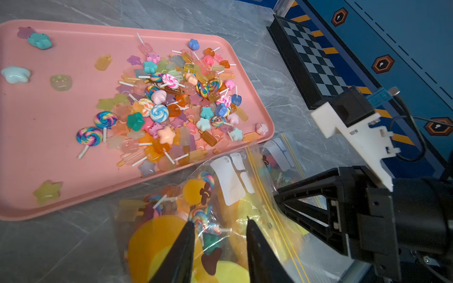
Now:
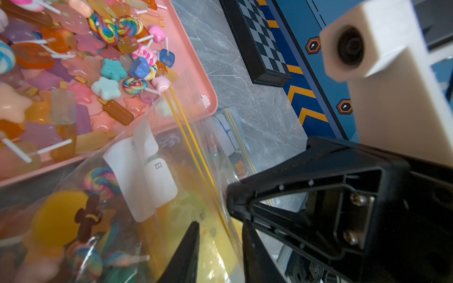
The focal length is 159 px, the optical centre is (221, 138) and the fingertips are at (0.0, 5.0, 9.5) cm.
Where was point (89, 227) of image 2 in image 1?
[205, 198]
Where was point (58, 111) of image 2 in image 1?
[182, 138]
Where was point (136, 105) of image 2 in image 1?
[218, 133]
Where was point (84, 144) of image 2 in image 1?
[193, 157]
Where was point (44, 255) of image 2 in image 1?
[183, 210]
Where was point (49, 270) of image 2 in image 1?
[184, 218]
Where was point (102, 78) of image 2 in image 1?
[201, 118]
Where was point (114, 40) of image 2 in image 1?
[207, 95]
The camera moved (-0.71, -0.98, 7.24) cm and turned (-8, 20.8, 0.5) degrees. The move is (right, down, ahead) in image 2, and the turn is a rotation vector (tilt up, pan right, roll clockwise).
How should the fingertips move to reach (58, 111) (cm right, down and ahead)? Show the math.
Match in image 1: (182, 138)
Lens distortion: small
With the camera's turn undone = (182, 138) rotated by (8, -20.8, -0.5) degrees = (110, 114)
Shift in x = 110 - 58 = 52 px
Pixels from centre = 110 - 221 = -111 px
Depth = (focal length · move right - pixels from centre · move ahead) / shift = (159 · (-0.71) - (-111) · 7.24) / 52 = (-112.89 - (-803.64)) / 52 = 690.75 / 52 = 13.3 cm
Right of the camera = (x - centre x) · depth / focal length = (58 - 221) · 13.3 / 159 = -13.6 cm
Down from the camera = (y - centre y) · depth / focal length = (111 - 138) · 13.3 / 159 = -2.3 cm
Offset = (right, down, depth) - fingertips = (-13.6, -2.3, 13.3) - (0.0, 5.0, 9.5) = (-13.6, -7.3, 3.8) cm
Between the fingers? no
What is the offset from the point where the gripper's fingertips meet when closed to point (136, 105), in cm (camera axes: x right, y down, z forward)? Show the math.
Match in image 1: (218, 133)
Lens distortion: small
With the camera's turn undone = (218, 133) rotated by (8, -20.8, -0.5) degrees = (156, 109)
Shift in x = 156 - 136 = 20 px
Pixels from centre = 156 - 221 = -65 px
Depth = (focal length · move right - pixels from centre · move ahead) / shift = (159 · (-0.71) - (-65) · 7.24) / 20 = (-112.89 - (-470.6)) / 20 = 357.71 / 20 = 17.9 cm
Right of the camera = (x - centre x) · depth / focal length = (136 - 221) · 17.9 / 159 = -9.6 cm
Down from the camera = (y - centre y) · depth / focal length = (105 - 138) · 17.9 / 159 = -3.7 cm
Offset = (right, down, depth) - fingertips = (-9.6, -3.7, 17.9) - (0.0, 5.0, 9.5) = (-9.6, -8.7, 8.4) cm
Between the fingers? no
